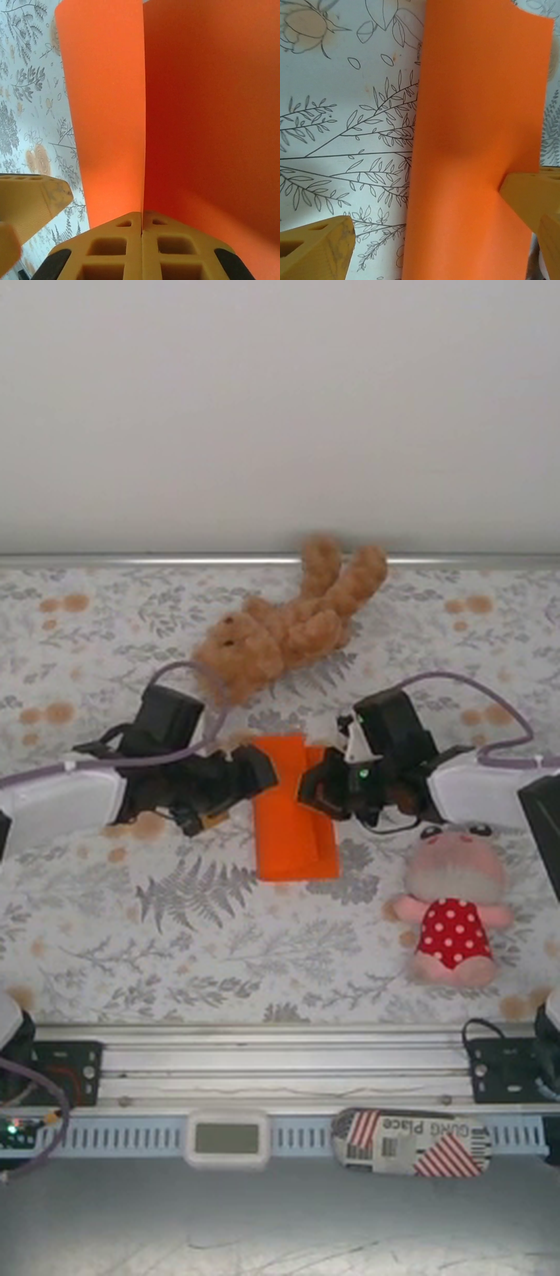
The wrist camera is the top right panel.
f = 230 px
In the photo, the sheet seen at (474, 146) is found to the right of the gripper.
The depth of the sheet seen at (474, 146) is 12 centimeters.
